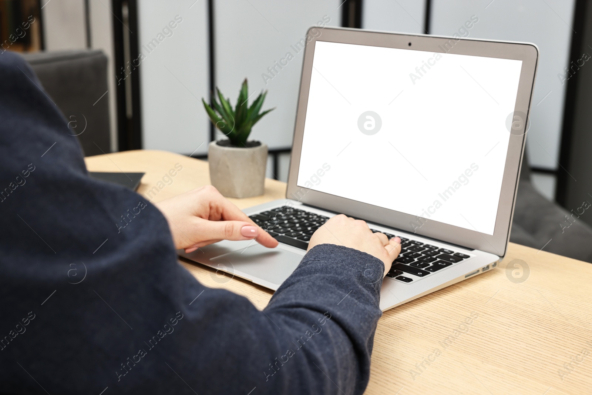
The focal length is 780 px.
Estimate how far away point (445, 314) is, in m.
0.71
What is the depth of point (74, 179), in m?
0.52
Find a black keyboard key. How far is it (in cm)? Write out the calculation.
Pixel: (411, 270)
Edge pixels: (394, 265), (429, 273)
Size in the image = √((429 - 394)² + (273 - 265)²) = 36 px
Real size ≈ 3.4 cm
Depth = focal length × real size / size in the image = 780 × 3.4 / 36 = 73.7 cm
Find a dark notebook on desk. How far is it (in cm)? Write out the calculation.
Pixel: (120, 178)
Edge pixels: (88, 173), (140, 180)
Size in the image = √((140 - 88)² + (180 - 173)²) = 52 px
Real size ≈ 7.0 cm
Depth = focal length × real size / size in the image = 780 × 7.0 / 52 = 105.0 cm
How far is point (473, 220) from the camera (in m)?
0.82
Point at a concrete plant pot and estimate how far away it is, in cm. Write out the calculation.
Pixel: (237, 168)
Edge pixels: (208, 152), (263, 181)
Size in the image = √((263 - 208)² + (181 - 152)²) = 62 px
Real size ≈ 8.3 cm
Depth = focal length × real size / size in the image = 780 × 8.3 / 62 = 104.4 cm
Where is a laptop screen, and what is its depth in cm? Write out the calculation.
Pixel: (411, 131)
Edge pixels: (308, 108), (505, 151)
Size in the image = √((505 - 308)² + (151 - 108)²) = 202 px
Real size ≈ 22.3 cm
Depth = focal length × real size / size in the image = 780 × 22.3 / 202 = 86.1 cm
